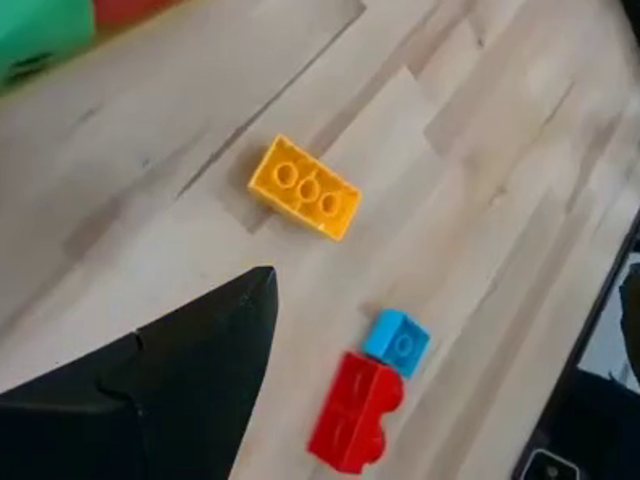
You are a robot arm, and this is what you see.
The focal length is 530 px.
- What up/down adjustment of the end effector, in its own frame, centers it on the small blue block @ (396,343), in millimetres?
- 146 millimetres down
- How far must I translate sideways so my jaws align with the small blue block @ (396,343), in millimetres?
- 12 millimetres left
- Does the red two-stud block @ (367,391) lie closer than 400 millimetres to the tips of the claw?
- Yep
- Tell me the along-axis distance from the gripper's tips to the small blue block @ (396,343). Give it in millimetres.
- About 182 millimetres
